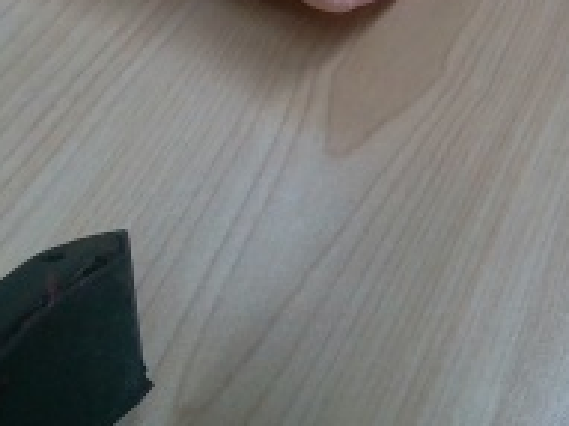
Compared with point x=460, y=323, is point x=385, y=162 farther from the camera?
yes
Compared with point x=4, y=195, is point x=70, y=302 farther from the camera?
no
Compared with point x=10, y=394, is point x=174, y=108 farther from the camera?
yes
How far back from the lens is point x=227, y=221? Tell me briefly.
Roughly 129 millimeters from the viewpoint.
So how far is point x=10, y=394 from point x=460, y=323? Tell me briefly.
About 73 millimeters, straight-line.
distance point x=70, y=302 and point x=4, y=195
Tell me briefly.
Around 72 millimeters.
